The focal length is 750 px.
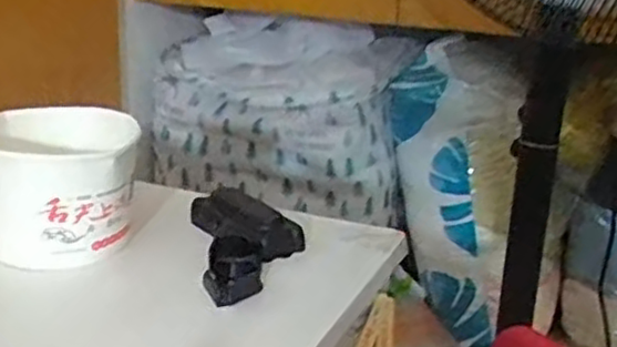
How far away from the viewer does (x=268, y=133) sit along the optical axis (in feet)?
4.604

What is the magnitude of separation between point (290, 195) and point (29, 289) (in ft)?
3.159

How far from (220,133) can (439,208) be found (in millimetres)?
432

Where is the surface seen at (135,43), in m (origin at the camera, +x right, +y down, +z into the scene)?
(-0.347, -0.261, 1.501)

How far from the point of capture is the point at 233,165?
1.441 meters

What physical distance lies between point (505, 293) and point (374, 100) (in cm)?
41.7

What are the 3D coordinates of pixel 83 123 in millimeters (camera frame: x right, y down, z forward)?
(-184, -41, 612)

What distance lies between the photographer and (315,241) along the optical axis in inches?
23.65

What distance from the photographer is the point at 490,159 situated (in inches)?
53.35

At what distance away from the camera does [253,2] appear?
1487mm

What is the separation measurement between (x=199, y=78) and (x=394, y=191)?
43.0cm

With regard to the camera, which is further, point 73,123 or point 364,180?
point 364,180

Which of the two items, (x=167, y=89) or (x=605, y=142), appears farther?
(x=167, y=89)

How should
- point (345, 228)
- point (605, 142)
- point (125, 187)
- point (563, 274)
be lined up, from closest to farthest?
1. point (125, 187)
2. point (345, 228)
3. point (605, 142)
4. point (563, 274)

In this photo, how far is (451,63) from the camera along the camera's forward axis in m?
1.319

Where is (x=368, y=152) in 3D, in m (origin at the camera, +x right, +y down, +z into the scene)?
(0.114, -0.040, 1.432)

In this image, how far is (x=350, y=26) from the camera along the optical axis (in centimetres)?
138.3

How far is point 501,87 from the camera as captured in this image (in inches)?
53.73

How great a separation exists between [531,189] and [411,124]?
421 mm

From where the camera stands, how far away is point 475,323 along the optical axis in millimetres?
1384

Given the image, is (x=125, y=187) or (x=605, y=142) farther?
(x=605, y=142)

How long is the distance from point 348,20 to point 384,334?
593 mm

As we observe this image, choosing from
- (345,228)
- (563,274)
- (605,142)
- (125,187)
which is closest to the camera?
(125,187)
